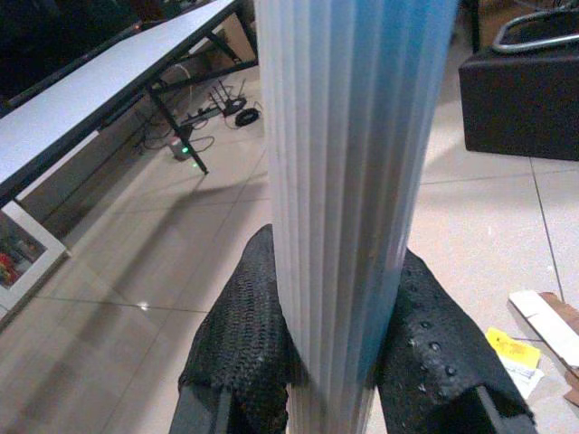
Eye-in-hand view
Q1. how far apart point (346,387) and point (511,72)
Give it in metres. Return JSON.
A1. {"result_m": 1.165}

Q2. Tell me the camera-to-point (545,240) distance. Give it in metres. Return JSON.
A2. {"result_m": 0.911}

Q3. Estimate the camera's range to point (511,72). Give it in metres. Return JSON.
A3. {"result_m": 0.989}

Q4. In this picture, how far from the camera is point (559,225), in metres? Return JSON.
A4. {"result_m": 0.923}

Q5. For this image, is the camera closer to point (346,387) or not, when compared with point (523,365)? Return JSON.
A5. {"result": true}

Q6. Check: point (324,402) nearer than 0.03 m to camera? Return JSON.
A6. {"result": false}

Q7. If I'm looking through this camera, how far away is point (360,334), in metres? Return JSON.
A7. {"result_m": 0.062}

